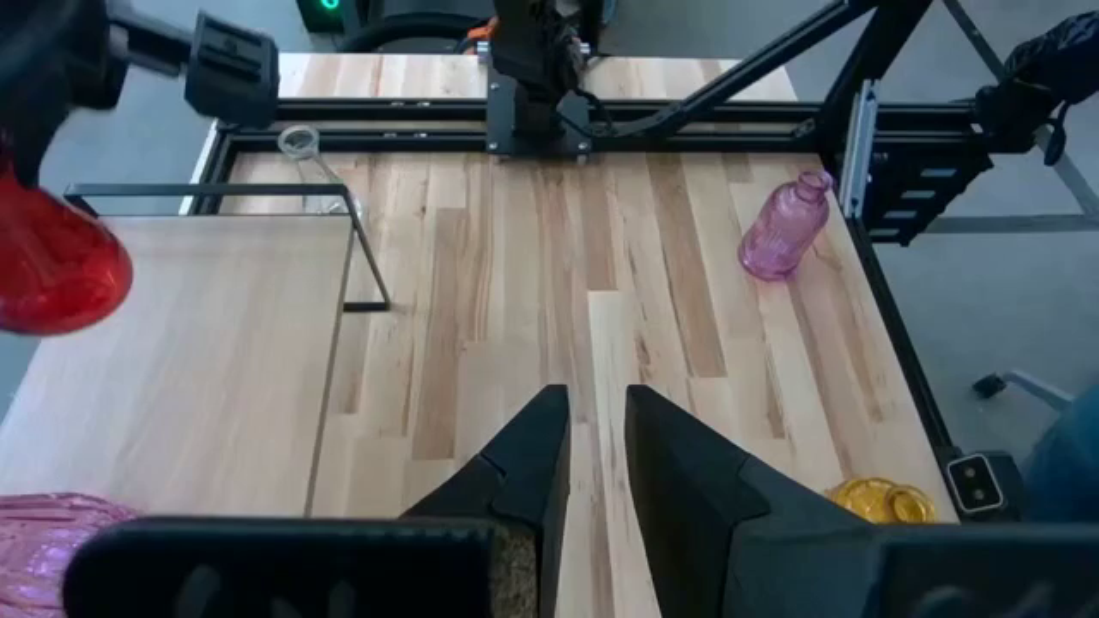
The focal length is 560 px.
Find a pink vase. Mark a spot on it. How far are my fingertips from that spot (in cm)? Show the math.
Where the fingertips would meet: at (604, 411), depth ≈ 11.0 cm
Pink vase: at (792, 220), depth ≈ 54.6 cm
Ahead = object depth - fingertip depth = 54.6 - 11.0 = 43.6 cm
Right of the fingertips ≈ 22.6 cm
Down from the fingertips ≈ -11.1 cm
Distance = √(ahead² + right² + down²) = √(43.6² + 22.6² + (-11.1)²) = 50.3 cm
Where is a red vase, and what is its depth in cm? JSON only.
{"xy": [66, 268], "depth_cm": 27.2}
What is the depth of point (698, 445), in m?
0.078
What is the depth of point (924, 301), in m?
1.645
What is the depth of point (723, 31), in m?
2.222
